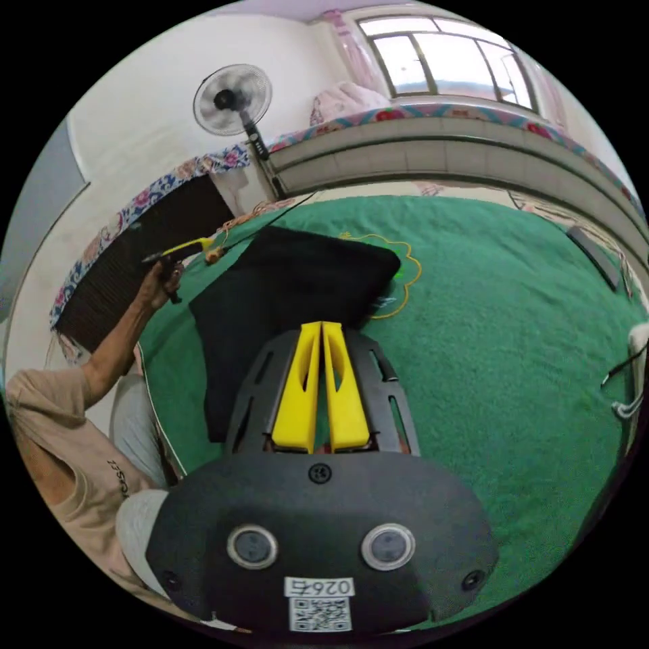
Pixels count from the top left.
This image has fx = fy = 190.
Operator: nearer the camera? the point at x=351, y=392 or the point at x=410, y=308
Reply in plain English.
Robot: The point at x=351, y=392 is nearer.
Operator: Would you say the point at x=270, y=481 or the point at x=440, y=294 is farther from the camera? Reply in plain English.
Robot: The point at x=440, y=294 is more distant.
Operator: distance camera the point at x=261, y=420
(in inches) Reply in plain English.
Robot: Looks like 2.5 in.
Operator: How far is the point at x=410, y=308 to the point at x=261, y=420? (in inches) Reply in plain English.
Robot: Roughly 9.3 in in a straight line.
